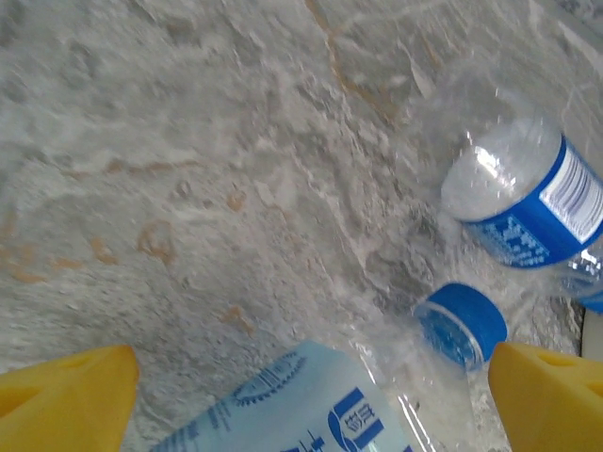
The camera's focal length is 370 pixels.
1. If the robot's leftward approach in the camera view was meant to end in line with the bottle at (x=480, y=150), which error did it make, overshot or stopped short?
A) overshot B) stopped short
A
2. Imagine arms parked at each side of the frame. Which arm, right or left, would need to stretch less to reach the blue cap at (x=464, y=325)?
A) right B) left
A
